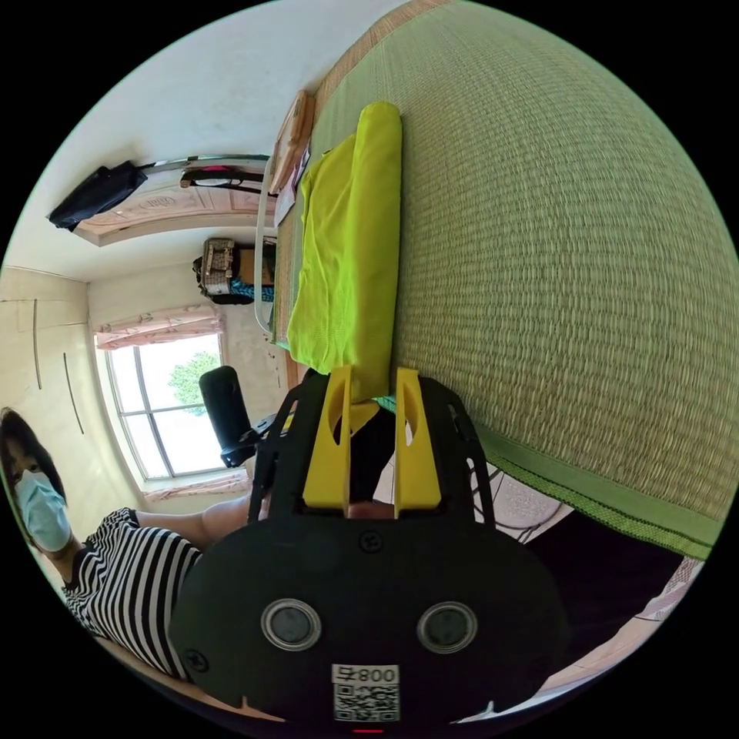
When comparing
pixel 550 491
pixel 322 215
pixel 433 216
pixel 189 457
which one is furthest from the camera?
pixel 189 457

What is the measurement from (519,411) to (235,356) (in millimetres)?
3799

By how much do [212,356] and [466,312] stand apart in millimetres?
3918

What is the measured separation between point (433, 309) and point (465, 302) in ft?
0.138

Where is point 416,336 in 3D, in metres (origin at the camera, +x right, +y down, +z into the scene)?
(0.055, -0.046, 0.259)

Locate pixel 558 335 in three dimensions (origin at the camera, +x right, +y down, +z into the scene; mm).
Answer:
(142, -30, 127)

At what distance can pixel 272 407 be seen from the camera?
3.579 meters

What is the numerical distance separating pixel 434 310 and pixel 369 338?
0.294 feet

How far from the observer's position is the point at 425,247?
0.759ft

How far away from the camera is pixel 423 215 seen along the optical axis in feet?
0.738

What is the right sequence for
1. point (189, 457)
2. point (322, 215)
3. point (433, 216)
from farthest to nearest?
point (189, 457)
point (322, 215)
point (433, 216)

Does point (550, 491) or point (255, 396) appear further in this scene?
point (255, 396)

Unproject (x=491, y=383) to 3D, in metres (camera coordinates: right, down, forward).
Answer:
(0.110, 0.008, 0.182)

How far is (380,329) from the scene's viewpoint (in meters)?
0.279

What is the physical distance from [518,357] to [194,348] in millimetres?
3988

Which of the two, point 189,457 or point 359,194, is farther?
point 189,457

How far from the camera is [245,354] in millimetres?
3181

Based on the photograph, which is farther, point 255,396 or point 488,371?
point 255,396

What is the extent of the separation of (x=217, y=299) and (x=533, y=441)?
3435 mm

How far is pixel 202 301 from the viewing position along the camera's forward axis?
8.383 feet

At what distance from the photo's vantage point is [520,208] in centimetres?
12.9

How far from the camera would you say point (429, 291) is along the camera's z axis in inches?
9.31

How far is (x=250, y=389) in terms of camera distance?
336.5 cm
